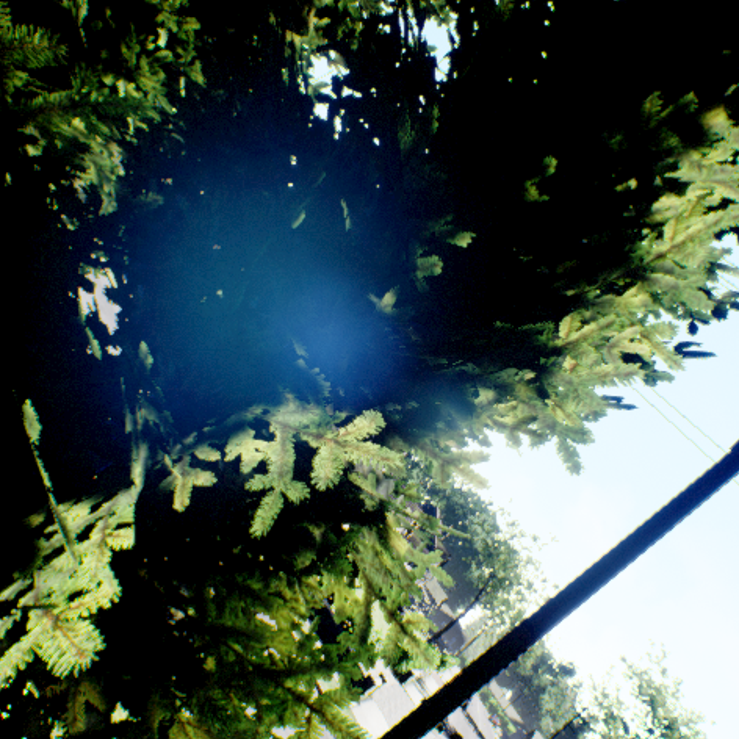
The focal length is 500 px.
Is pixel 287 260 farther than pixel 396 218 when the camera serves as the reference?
Yes

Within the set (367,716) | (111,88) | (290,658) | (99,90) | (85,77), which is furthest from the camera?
(367,716)

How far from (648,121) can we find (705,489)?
12.0ft

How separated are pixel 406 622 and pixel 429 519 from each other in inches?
39.5

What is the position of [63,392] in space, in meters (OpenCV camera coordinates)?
(-1.54, 0.12, 2.64)

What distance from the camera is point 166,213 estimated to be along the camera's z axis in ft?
11.8

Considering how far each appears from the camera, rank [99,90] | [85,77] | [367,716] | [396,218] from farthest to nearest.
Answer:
[367,716] > [99,90] > [396,218] > [85,77]

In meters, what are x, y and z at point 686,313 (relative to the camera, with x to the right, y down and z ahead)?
(2.31, -0.40, 3.51)

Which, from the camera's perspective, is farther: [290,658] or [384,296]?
[384,296]

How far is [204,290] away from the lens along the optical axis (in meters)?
3.89

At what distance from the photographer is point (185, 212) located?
346cm

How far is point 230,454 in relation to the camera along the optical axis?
8.58 ft

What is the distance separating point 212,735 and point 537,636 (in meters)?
3.32

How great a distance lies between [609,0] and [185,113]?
3.17 metres

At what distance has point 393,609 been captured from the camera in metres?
3.46

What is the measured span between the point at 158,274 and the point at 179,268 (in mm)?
292

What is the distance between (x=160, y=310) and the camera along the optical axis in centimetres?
343

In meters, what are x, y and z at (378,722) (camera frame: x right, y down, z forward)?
(0.35, 13.02, 17.92)

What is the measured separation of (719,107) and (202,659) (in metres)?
4.34

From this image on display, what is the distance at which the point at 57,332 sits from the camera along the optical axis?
2731mm

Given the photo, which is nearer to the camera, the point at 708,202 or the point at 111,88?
the point at 708,202

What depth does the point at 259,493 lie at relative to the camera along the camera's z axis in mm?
2894

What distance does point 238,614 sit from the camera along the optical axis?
242 cm
